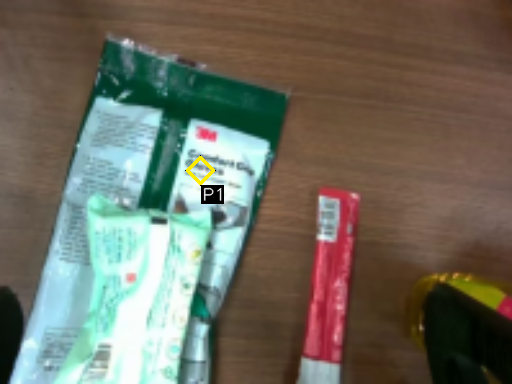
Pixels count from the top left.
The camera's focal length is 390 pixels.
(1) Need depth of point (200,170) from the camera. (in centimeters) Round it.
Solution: 27 centimeters
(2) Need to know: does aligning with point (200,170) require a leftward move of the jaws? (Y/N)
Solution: Y
